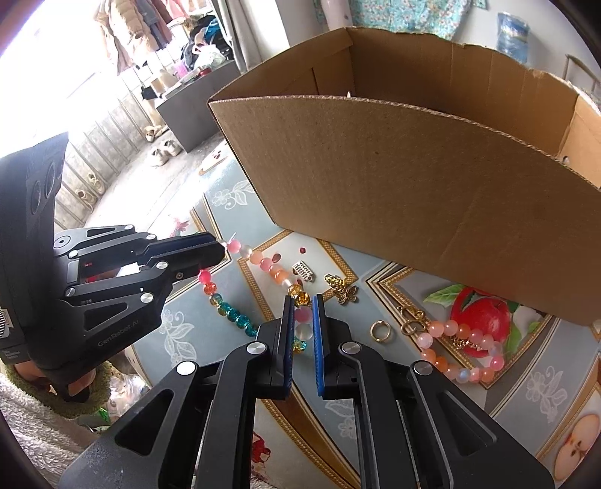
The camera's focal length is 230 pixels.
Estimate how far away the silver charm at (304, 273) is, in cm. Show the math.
Physical span: about 2.1 cm
Edges: (294, 263), (313, 282)
Span in pixels = sqrt((313 - 294)^2 + (282 - 263)^2) = 27 px
Depth = focal length * physical span / span in pixels = 230 * 2.1 / 27 = 17.9 cm
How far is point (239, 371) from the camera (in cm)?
6.3
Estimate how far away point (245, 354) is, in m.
0.071
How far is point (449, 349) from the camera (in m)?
0.120
